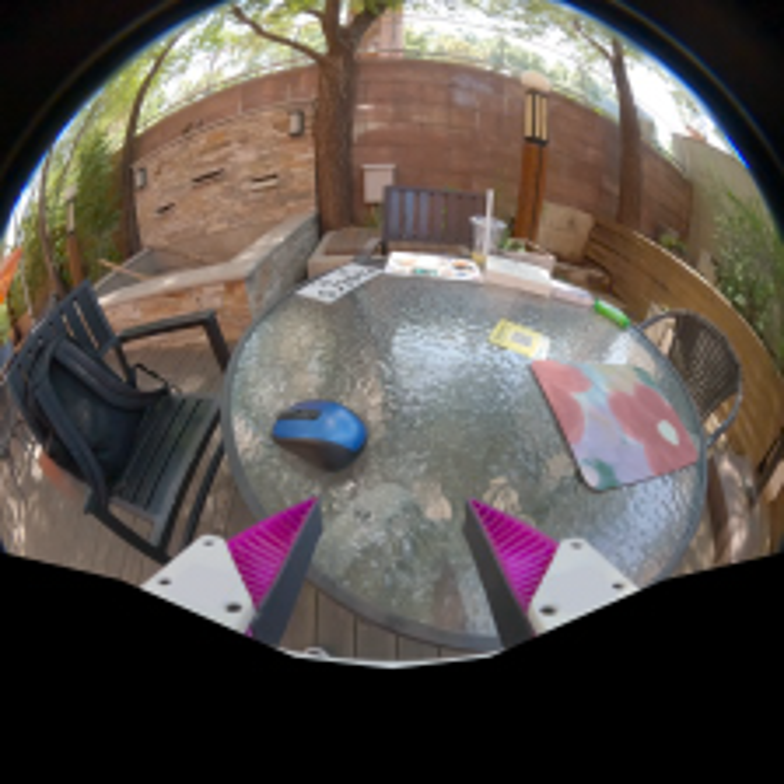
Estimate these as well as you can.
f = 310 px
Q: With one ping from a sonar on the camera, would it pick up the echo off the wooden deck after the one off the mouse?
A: Yes.
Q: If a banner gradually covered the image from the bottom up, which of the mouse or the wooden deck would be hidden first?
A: The wooden deck.
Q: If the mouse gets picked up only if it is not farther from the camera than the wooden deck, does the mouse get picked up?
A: Yes.
